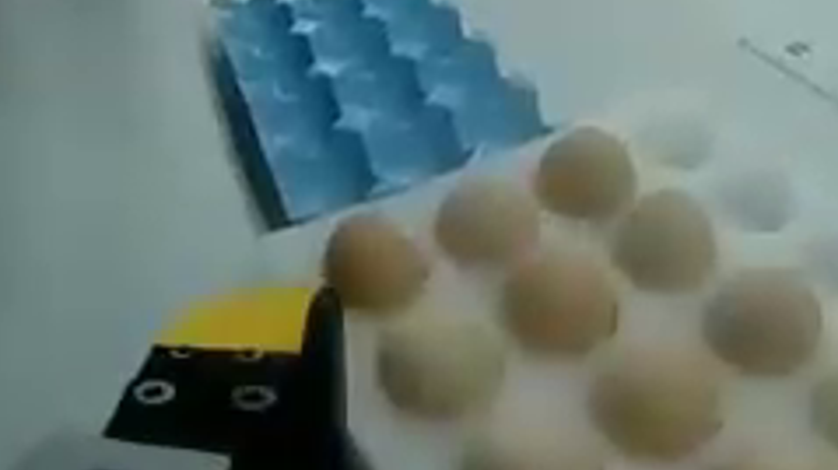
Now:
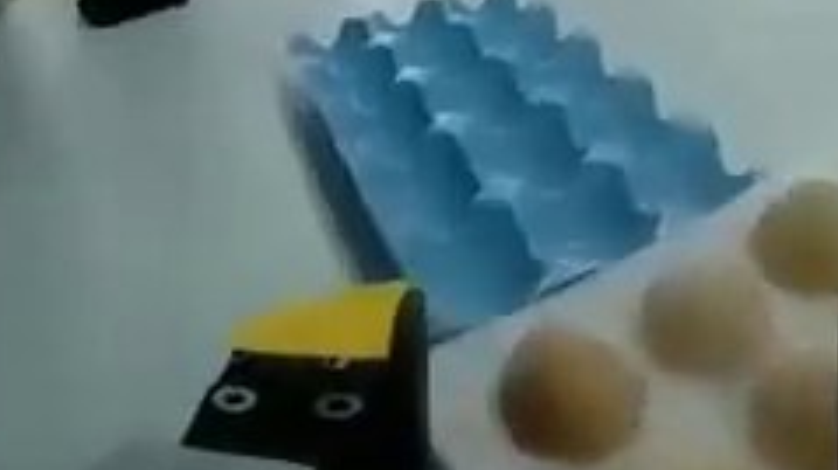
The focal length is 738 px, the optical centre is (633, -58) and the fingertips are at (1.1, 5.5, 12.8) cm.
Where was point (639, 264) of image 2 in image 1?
[447, 180]
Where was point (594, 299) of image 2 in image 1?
[410, 206]
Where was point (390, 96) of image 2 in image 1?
[285, 44]
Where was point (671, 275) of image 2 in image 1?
[467, 191]
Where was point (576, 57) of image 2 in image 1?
[440, 21]
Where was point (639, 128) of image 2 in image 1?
[479, 80]
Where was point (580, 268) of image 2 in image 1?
[404, 181]
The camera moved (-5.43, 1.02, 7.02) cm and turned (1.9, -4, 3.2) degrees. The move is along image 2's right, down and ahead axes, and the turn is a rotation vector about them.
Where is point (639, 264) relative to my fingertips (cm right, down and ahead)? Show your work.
Same point in image 1: (447, 180)
Lens distortion: too large to triangulate
Estimated depth ≈ 23.0 cm
Right of the camera ≈ 0.2 cm
Down from the camera ≈ 10.8 cm
From the fingertips = (right, down, depth) - fingertips = (0.2, 10.8, 23.0) - (1.1, 5.5, 12.8) = (-0.9, 5.3, 10.2) cm
Would closing now pinch that exact spot? no
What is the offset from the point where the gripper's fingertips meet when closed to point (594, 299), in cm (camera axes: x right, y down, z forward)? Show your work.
Same point in image 1: (410, 206)
Lens distortion: too large to triangulate
Estimated depth ≈ 21.4 cm
Right of the camera ≈ -1.2 cm
Down from the camera ≈ 11.3 cm
From the fingertips = (right, down, depth) - fingertips = (-1.2, 11.3, 21.4) - (1.1, 5.5, 12.8) = (-2.3, 5.8, 8.6) cm
Would closing now pinch that exact spot? no
